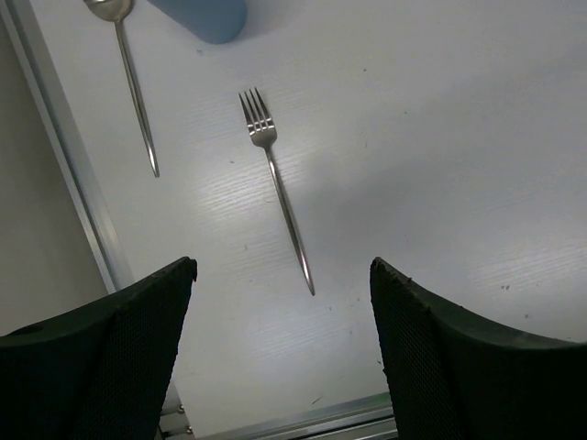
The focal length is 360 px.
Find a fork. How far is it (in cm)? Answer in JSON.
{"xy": [260, 121], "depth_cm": 37.0}
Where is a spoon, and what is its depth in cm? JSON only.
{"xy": [105, 13], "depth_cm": 35.7}
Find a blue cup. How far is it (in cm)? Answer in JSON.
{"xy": [216, 20], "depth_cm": 30.5}
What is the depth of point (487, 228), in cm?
37.2
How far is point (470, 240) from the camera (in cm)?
37.5
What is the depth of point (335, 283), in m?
0.391
